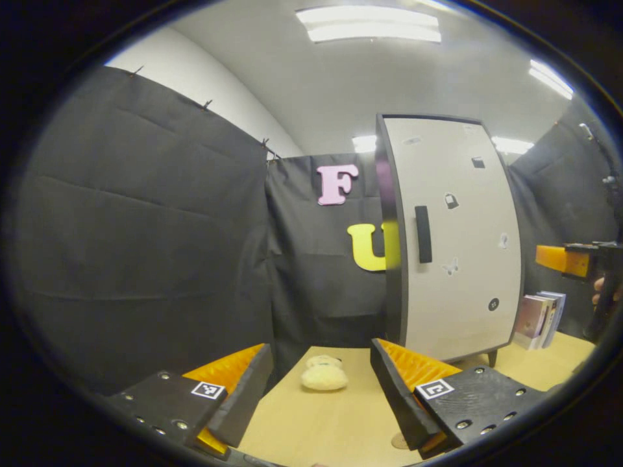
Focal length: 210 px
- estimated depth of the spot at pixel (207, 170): 77.1 cm
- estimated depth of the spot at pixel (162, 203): 56.1 cm
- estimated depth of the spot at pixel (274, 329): 97.4 cm
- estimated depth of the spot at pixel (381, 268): 96.3 cm
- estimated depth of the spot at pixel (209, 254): 73.1 cm
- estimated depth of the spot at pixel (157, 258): 52.0 cm
